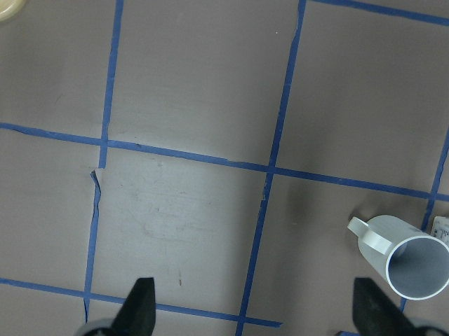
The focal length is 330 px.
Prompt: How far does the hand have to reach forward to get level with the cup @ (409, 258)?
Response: 0.293 metres

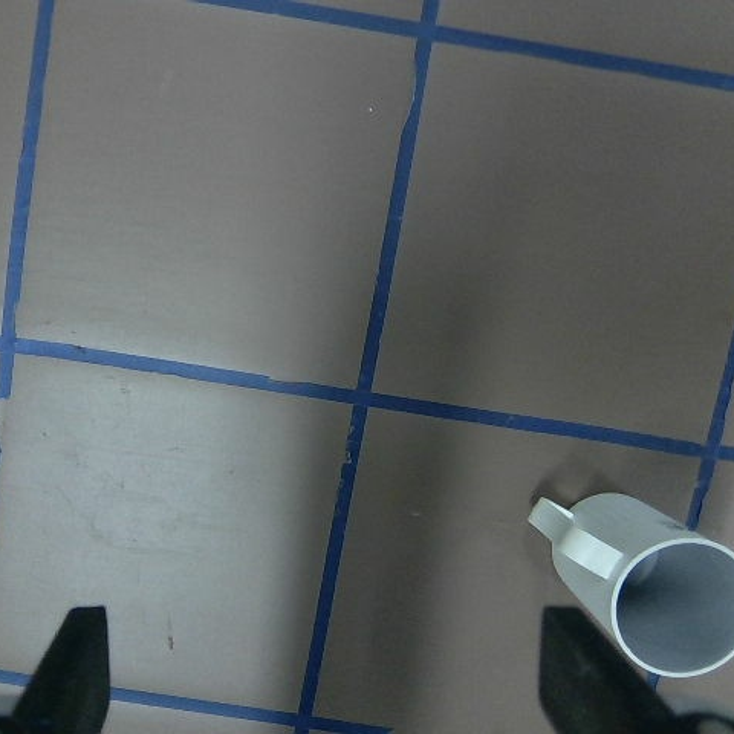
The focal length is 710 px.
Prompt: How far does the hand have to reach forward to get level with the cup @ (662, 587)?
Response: 0.297 metres

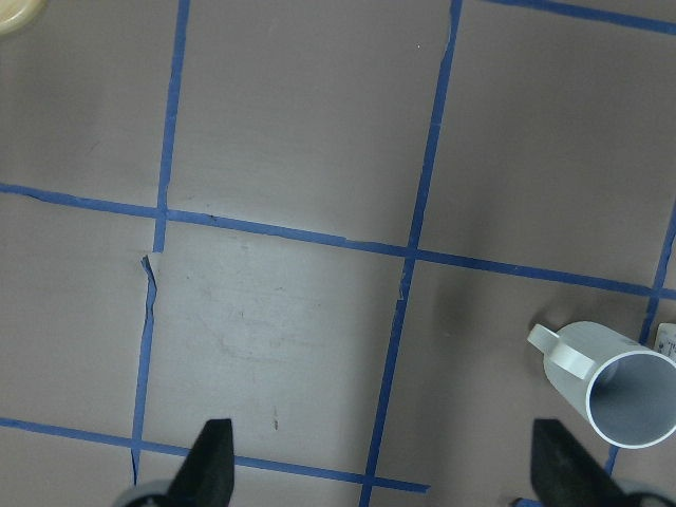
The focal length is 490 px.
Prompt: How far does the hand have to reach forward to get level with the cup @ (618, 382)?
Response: 0.297 metres

